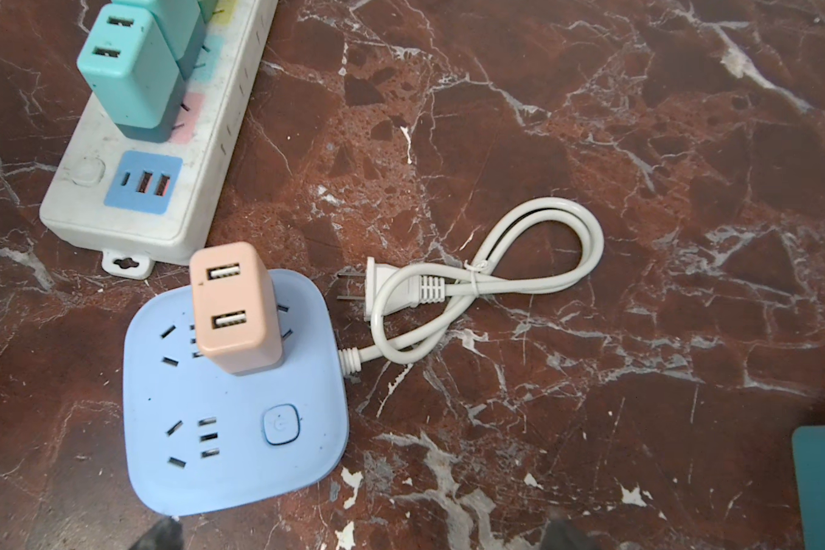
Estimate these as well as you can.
Input: Does moving the blue square socket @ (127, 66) to the image centre require decreasing its x-coordinate? Format: JSON
Output: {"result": "no"}
Input: To protect a centred gripper from the plug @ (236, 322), on which side should a bumper pad go, right or left? Format: JSON
Output: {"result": "left"}
Input: Left or right: which direction should I push the blue square socket to close its gap with the photo's centre line? Format: JSON
Output: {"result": "right"}
Input: If the image were displayed upside down on a monitor, which of the blue socket block @ (148, 172) or the blue square socket would a viewer see further down the screen? Format: JSON
Output: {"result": "the blue square socket"}
